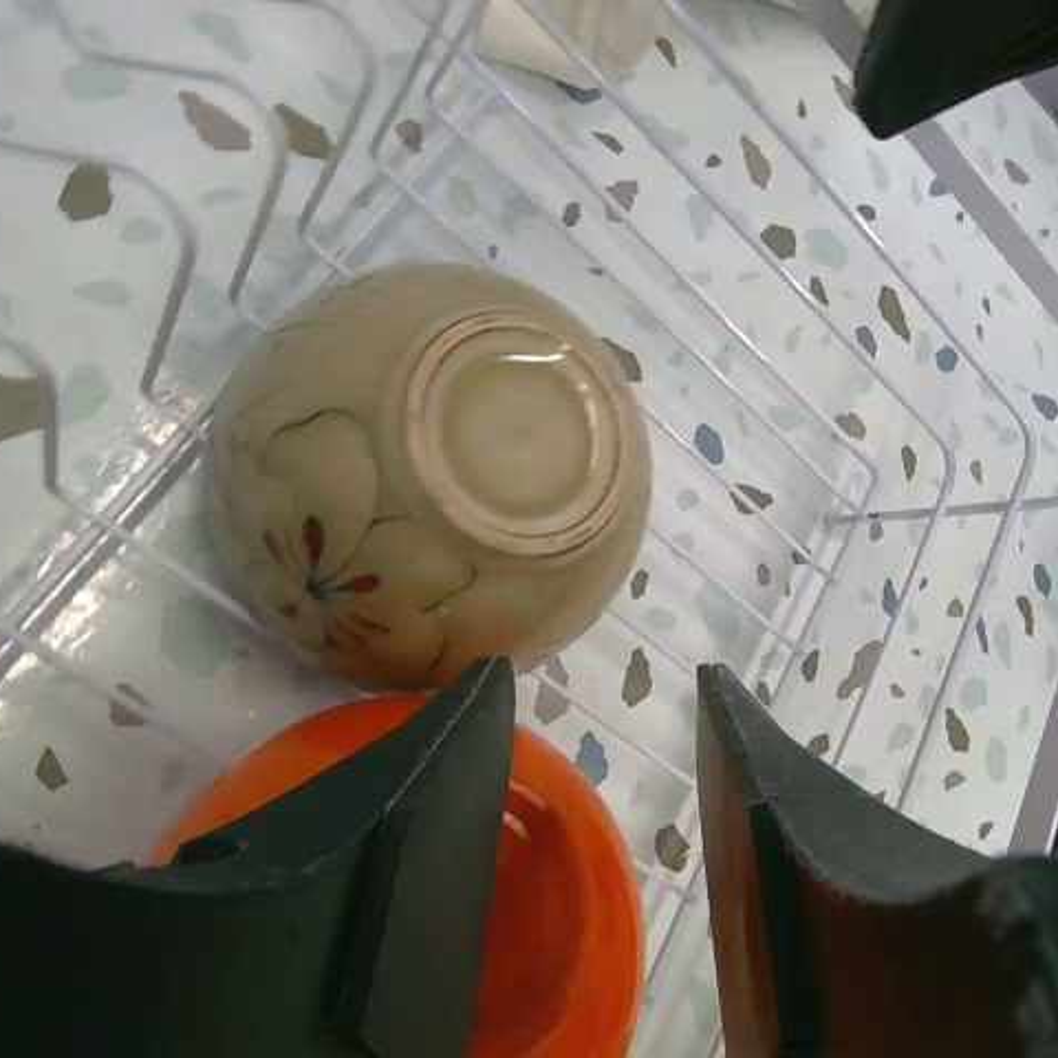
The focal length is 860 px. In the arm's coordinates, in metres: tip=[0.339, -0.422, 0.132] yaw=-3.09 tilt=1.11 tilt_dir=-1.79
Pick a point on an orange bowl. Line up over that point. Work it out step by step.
Orange bowl: pixel (560, 981)
Where the gripper would land: (423, 689)
Offset right in the picture ≈ 0.002 m
Offset up in the picture ≈ -0.055 m
Picture right, in the arm's axes = (cos(yaw), sin(yaw)) = (cos(-3.09), sin(-3.09)) = (-0.999, -0.052)
Picture up, in the arm's axes = (-sin(yaw), cos(yaw)) = (0.052, -0.999)
Move = offset right × picture right + offset up × picture up = 0.002 × (-0.999, -0.052) + (-0.055) × (0.052, -0.999) = (-0.005, 0.055) m
New position = tip + move = (0.339, -0.422) + (-0.005, 0.055) = (0.334, -0.367) m
Length of the move = √((-0.005)² + 0.055²) = 0.055 m
Lined up to begin with (within 0.02 m)? 0.055 ≥ 0.02, so no
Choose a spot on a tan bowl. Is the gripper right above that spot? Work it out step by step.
Tan bowl: pixel (433, 457)
Where the gripper would land: (423, 689)
Offset right in the picture ≈ -0.024 m
Offset up in the picture ≈ 0.044 m
Picture right, in the arm's axes = (cos(yaw), sin(yaw)) = (cos(-3.09), sin(-3.09)) = (-0.999, -0.052)
Picture up, in the arm's axes = (-sin(yaw), cos(yaw)) = (0.052, -0.999)
Move = offset right × picture right + offset up × picture up = -0.024 × (-0.999, -0.052) + 0.044 × (0.052, -0.999) = (0.026, -0.043) m
New position = tip + move = (0.339, -0.422) + (0.026, -0.043) = (0.365, -0.465) m
Length of the move = √(0.026² + (-0.043)²) = 0.050 m
Lined up (within 0.02 m)? 0.050 ≥ 0.02, so no
